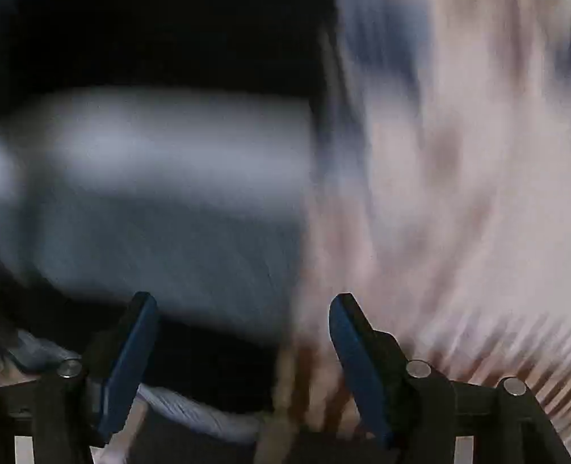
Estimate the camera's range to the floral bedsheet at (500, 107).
19.1cm

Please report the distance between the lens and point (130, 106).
20.3cm

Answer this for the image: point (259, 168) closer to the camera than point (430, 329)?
Yes

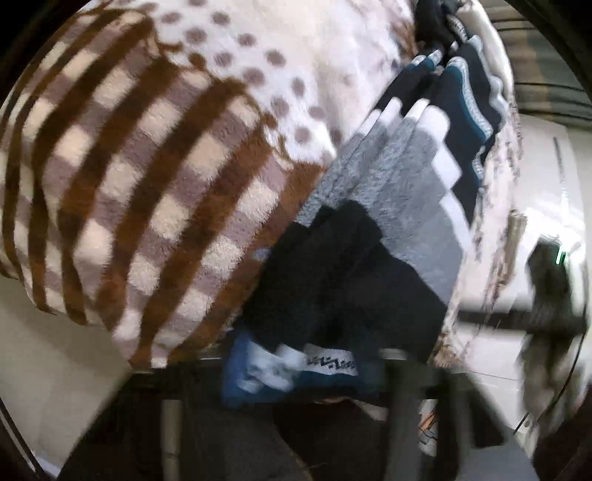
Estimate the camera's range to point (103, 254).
11.5cm

